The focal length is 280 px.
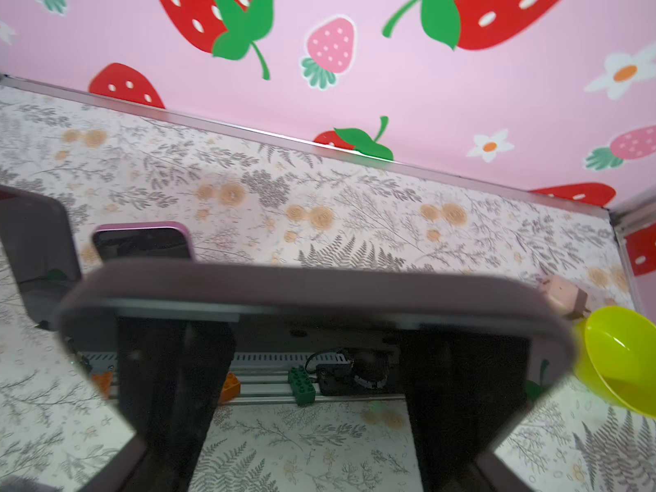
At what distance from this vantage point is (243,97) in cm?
45.1

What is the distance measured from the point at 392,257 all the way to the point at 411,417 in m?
0.34

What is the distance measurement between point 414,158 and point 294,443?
17.56 inches

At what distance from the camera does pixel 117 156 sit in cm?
42.6

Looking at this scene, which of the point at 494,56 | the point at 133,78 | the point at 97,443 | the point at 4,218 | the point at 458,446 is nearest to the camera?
the point at 458,446

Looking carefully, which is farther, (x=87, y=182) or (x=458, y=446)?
(x=87, y=182)

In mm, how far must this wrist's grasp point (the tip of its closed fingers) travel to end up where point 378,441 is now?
288

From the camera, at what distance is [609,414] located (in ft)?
1.23

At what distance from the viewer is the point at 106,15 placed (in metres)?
0.37

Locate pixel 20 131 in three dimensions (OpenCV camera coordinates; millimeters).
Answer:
(-524, -182, 421)

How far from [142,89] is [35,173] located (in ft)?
0.70

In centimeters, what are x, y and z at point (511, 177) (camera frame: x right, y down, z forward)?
(31.6, -11.2, 50.8)

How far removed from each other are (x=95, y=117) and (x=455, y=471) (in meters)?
0.64

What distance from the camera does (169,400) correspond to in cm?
6.1

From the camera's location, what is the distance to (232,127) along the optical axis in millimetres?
490

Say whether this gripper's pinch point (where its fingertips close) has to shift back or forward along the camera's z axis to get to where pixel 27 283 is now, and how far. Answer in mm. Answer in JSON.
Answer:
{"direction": "forward", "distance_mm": 150}

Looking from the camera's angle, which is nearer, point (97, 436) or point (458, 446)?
point (458, 446)

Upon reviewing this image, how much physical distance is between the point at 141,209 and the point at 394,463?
46.0 centimetres

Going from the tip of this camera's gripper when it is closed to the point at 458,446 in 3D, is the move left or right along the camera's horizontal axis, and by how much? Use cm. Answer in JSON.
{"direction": "right", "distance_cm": 3.9}

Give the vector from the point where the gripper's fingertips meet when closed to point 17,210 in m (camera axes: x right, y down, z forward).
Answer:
(-0.251, -0.076, 0.113)

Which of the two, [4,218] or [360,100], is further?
[360,100]

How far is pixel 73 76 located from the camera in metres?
0.47

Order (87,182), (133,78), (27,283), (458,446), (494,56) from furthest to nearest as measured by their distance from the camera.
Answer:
(133,78) > (87,182) > (494,56) > (27,283) > (458,446)

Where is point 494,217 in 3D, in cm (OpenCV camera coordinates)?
(26.8, -4.3, 47.4)

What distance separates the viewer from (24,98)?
0.45 metres

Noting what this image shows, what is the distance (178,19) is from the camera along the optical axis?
0.36 meters

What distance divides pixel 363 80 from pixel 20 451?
587mm
